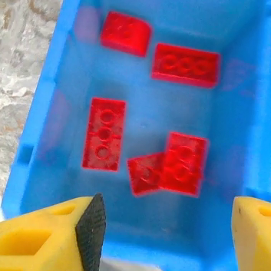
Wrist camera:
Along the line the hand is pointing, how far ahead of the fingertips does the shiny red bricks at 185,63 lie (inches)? Approx. 8 inches
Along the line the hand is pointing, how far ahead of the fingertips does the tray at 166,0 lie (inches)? Approx. 9 inches
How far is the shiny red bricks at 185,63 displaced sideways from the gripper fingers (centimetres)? Right 2 centimetres
